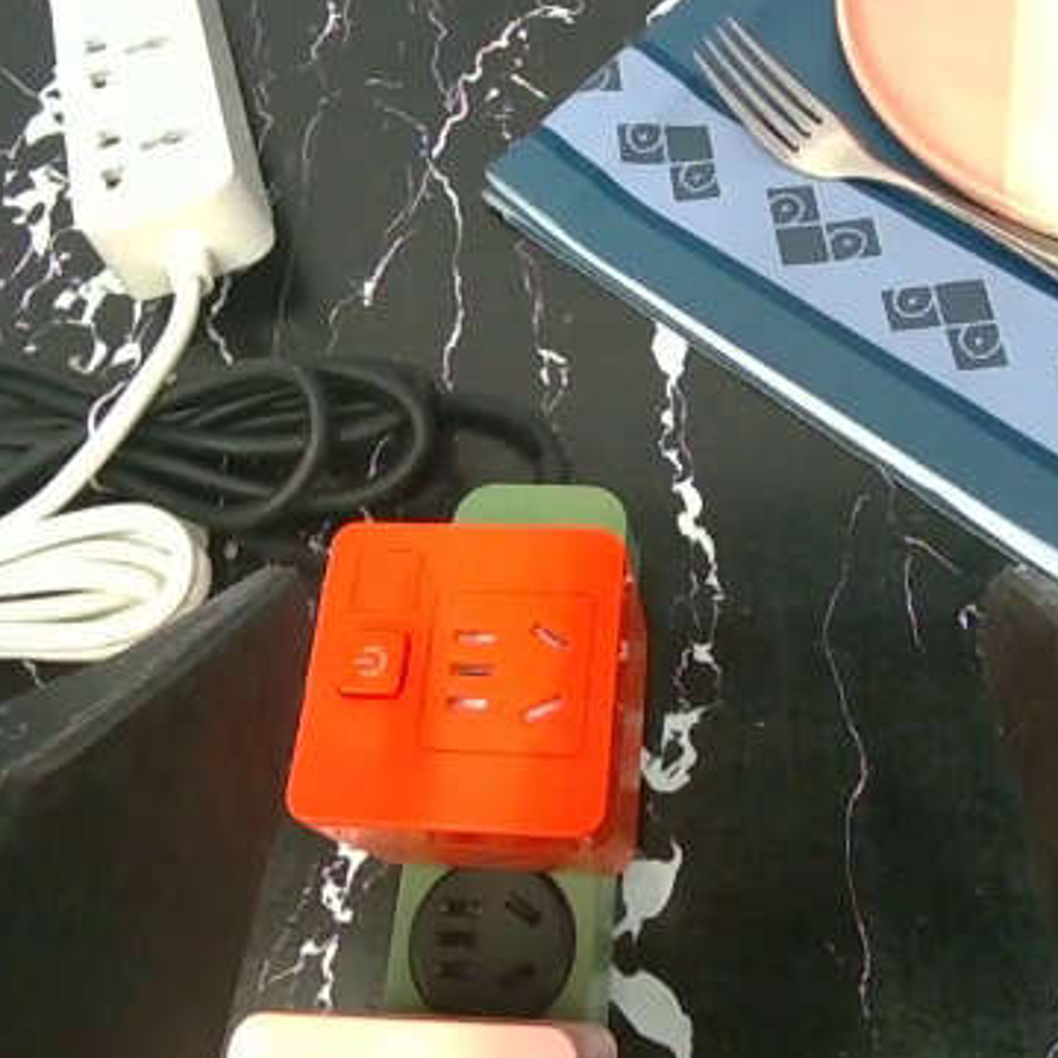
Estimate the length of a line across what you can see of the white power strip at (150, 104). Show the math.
Real size ≈ 5.3 cm
Endpoints: (66, 126), (237, 83)
Size in the image = √((237 - 66)² + (126 - 83)²) = 176 px
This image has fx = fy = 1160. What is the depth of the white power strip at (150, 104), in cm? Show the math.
Distance from the camera = focal length · real size / size in the image = 1160 · 5.3 / 176 = 34.9 cm
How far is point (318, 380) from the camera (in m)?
0.32
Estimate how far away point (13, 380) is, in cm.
33.4
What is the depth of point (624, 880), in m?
0.28
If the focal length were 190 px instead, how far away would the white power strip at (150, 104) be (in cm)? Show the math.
Distance from the camera = focal length · real size / size in the image = 190 · 5.3 / 176 = 5.7 cm
